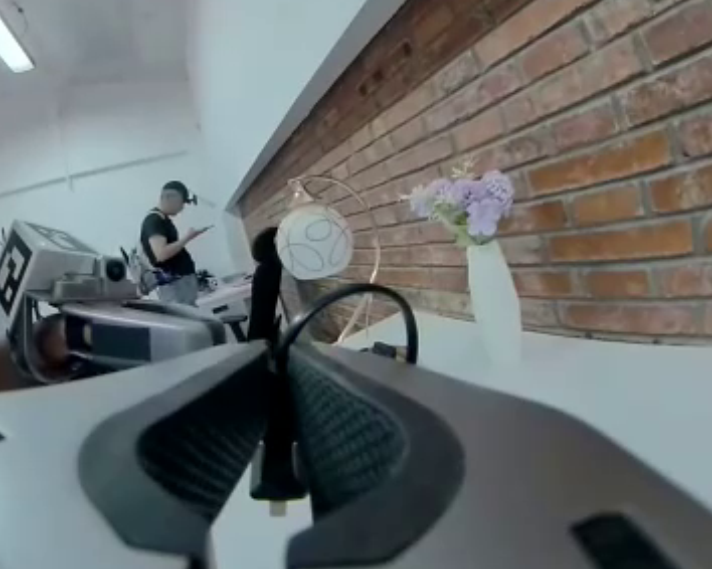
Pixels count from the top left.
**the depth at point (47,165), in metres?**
about 1.80 metres

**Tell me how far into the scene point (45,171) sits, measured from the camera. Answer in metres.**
about 1.80 metres

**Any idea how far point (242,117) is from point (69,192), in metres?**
about 2.30 metres

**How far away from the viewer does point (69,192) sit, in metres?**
about 1.97 metres

